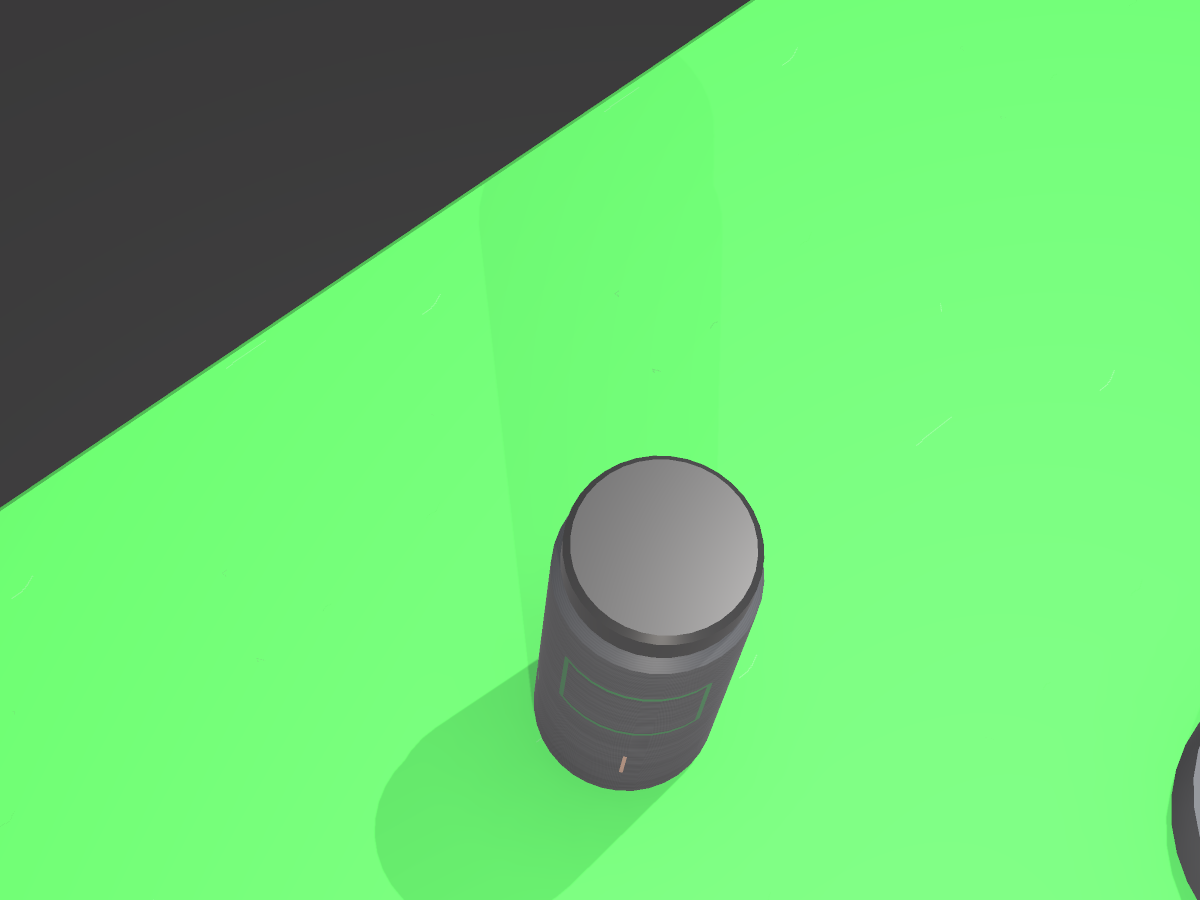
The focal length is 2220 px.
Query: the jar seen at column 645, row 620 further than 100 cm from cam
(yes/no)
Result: no
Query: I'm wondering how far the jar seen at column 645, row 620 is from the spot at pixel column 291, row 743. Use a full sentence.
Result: Between the spot at pixel column 291, row 743 and the jar seen at column 645, row 620, the distance is 18 cm.
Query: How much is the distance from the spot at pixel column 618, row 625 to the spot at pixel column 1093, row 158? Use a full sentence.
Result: From the spot at pixel column 618, row 625 to the spot at pixel column 1093, row 158 it is 34 cm.
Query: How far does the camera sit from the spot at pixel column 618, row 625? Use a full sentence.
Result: The spot at pixel column 618, row 625 lies at roughly 59 cm from the camera.
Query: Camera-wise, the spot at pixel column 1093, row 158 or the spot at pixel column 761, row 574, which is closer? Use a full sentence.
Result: For the spot at pixel column 1093, row 158 versus the spot at pixel column 761, row 574, closer to the camera is the spot at pixel column 761, row 574.
